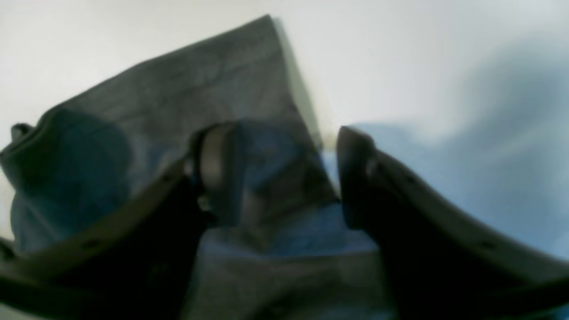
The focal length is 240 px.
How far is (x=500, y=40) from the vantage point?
4.25 inches

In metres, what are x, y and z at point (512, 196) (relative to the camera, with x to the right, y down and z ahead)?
(0.124, 0.020, 0.132)

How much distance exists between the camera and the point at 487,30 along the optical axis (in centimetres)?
10.7

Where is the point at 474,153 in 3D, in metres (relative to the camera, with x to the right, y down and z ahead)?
(0.097, -0.004, 0.124)

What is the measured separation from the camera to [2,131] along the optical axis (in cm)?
12.7

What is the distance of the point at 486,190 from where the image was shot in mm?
130

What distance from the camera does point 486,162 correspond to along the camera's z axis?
0.413 feet

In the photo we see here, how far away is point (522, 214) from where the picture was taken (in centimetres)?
13.5

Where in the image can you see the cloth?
(178, 111)

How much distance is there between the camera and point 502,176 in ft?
0.420

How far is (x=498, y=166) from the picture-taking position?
12.6 cm
